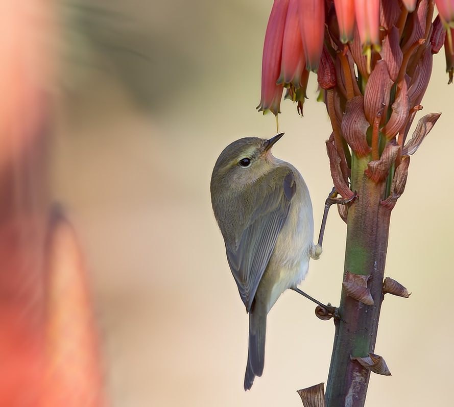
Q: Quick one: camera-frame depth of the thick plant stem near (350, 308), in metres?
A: Around 0.275 metres
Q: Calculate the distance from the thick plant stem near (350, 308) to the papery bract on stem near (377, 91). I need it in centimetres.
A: Around 9.1 centimetres
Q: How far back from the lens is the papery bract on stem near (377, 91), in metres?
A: Around 0.262 metres
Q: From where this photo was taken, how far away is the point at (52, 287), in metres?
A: Around 0.411 metres
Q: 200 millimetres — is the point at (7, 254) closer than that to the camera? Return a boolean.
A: False
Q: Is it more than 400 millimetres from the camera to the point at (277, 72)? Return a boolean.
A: False
